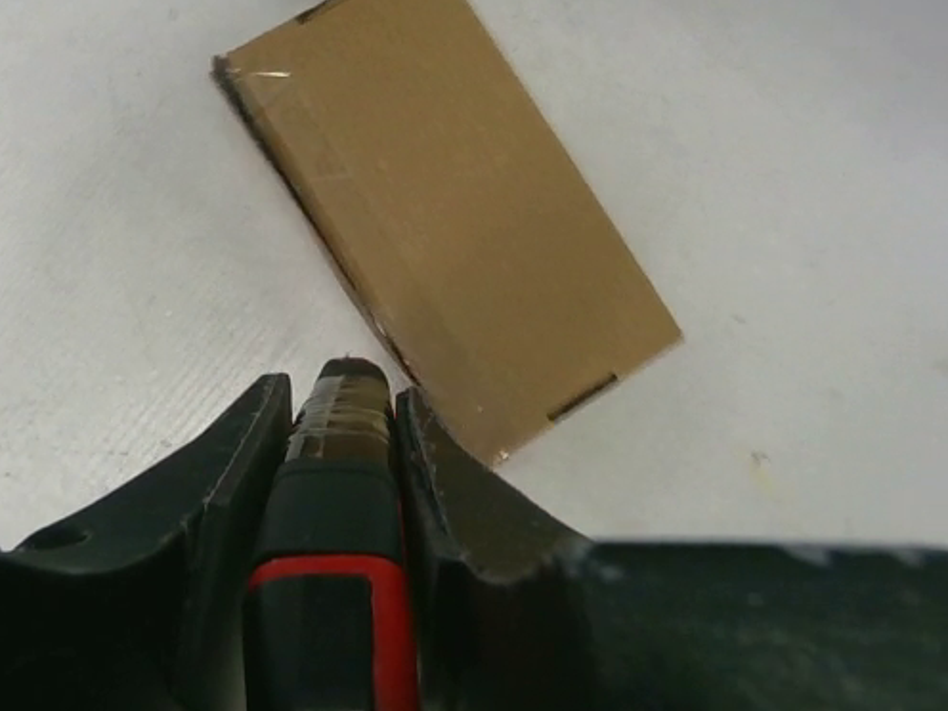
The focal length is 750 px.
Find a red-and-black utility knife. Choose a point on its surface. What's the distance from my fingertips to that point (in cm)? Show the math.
Where the fingertips would meet: at (341, 401), depth ≈ 14.9 cm
Red-and-black utility knife: at (329, 658), depth ≈ 7.5 cm
Ahead = object depth - fingertip depth = 7.5 - 14.9 = -7.4 cm
Right of the fingertips ≈ 0.1 cm
Down from the fingertips ≈ 1.7 cm
Straight-line distance = √(ahead² + right² + down²) = √((-7.4)² + 0.1² + 1.7²) = 7.6 cm
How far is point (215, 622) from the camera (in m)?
0.08
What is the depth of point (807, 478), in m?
0.33
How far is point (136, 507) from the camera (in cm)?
8.5
